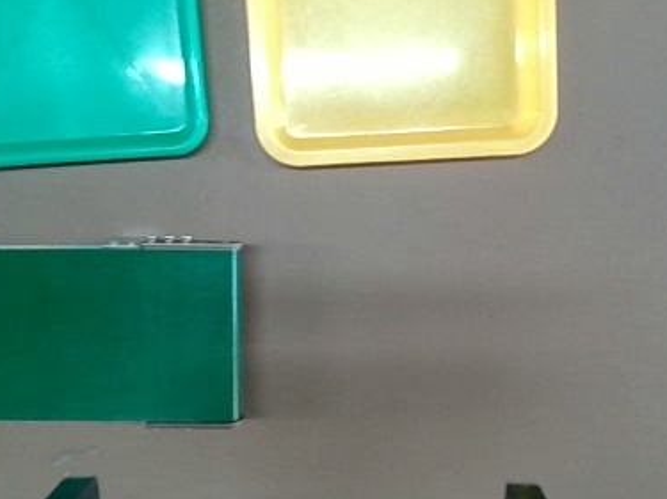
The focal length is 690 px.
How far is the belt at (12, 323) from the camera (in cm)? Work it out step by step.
Real size ~ 14.7 cm
Endpoints: (12, 247), (12, 419)
Size in pixels = 419 - 247 = 172 px
Depth = focal length * real size / size in pixels = 690 * 14.7 / 172 = 59.0 cm
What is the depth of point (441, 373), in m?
0.658
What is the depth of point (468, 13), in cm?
61.4
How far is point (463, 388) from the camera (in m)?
0.661
